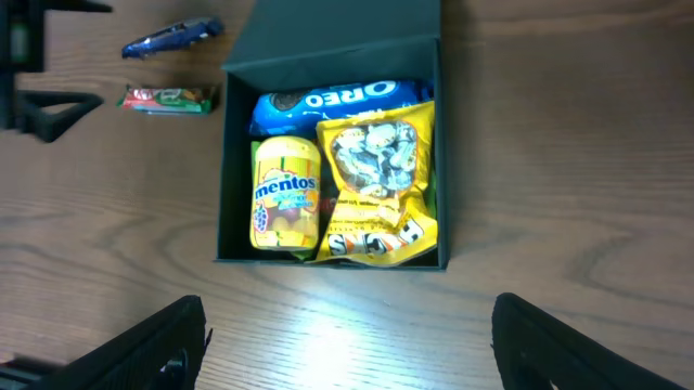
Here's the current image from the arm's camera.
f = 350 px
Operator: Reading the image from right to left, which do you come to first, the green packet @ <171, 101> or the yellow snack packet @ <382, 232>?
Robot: the yellow snack packet
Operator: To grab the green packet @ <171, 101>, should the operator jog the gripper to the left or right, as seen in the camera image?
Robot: left
